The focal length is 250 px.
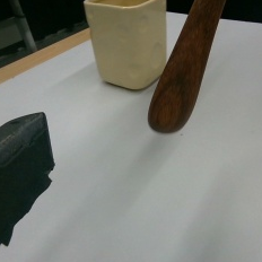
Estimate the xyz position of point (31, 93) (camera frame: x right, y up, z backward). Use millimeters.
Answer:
(-142, 54, -367)

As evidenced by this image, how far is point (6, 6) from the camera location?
154.1 centimetres

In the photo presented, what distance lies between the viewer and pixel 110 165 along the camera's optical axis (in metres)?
0.245

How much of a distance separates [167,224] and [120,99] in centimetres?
18.6

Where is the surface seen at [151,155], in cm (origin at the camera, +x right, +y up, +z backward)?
(2.2, -2.5, -25.0)

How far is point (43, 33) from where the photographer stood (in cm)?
214.8

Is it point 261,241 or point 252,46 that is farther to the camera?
point 252,46

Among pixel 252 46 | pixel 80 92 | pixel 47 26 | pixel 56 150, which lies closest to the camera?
pixel 56 150

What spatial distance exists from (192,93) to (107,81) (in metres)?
0.239

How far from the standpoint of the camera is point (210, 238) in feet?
0.585

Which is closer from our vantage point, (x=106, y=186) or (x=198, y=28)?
(x=198, y=28)

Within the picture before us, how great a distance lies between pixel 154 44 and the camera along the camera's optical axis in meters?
0.313

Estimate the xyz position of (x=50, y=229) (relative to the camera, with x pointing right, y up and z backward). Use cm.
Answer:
(-6.3, -7.8, -20.1)

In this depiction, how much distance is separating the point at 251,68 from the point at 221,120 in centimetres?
14.2

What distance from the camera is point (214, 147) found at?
0.248 m

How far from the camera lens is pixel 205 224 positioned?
0.615 ft

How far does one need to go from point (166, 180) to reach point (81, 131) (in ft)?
0.389

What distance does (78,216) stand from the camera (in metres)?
0.207

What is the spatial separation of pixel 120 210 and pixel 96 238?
0.028 m

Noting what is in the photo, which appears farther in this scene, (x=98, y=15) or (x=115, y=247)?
(x=98, y=15)

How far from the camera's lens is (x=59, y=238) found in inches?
7.63

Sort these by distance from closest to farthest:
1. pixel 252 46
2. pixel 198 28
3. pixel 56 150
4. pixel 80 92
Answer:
pixel 198 28 < pixel 56 150 < pixel 80 92 < pixel 252 46

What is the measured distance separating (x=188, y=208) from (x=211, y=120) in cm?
12.1
